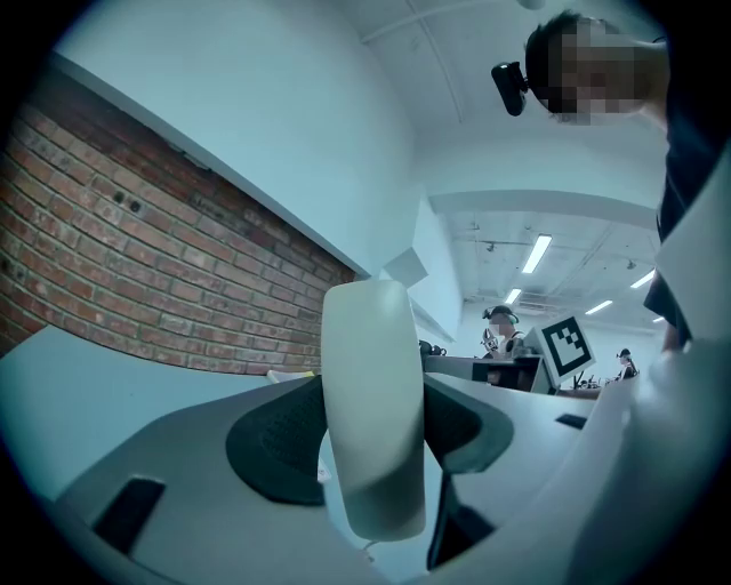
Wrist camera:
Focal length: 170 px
Estimate depth: the handset at (371, 423). Answer in centimetres.
Answer: 7
Estimate depth: the surface at (441, 221). Answer in centimetres.
Answer: 237
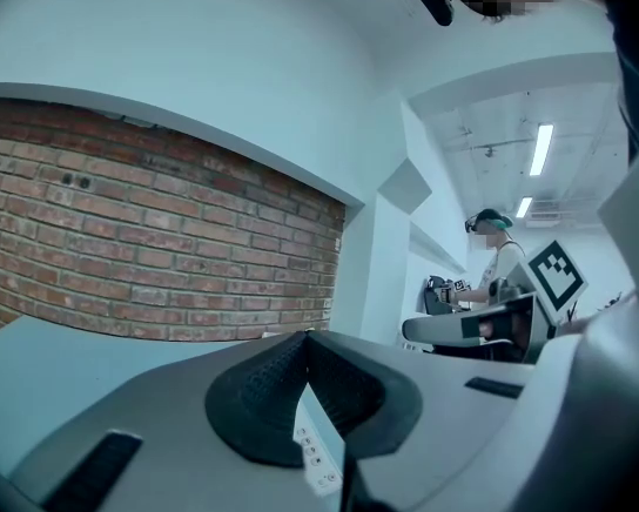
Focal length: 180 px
Estimate depth: the surface at (261, 331). Answer in centimetres.
Answer: 65
Estimate depth: the surface at (210, 166). Answer in centimetres.
Answer: 49
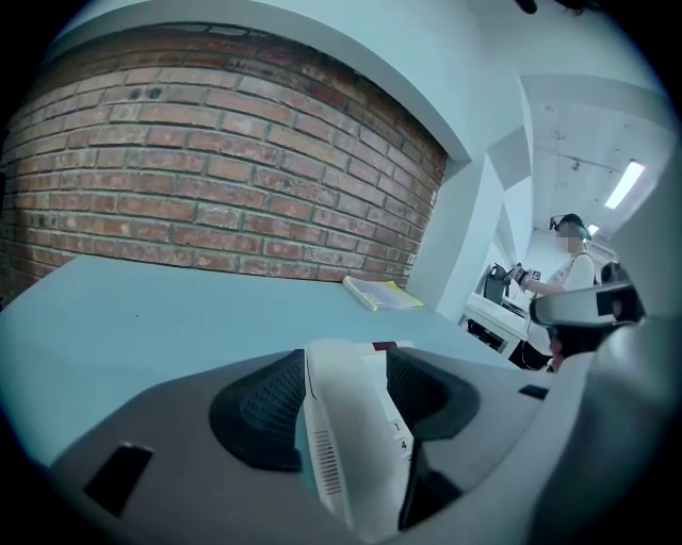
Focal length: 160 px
Estimate depth: the surface at (399, 188). Answer in centimetres.
Answer: 54
Estimate depth: the surface at (223, 304). Answer in centimetres.
Answer: 27
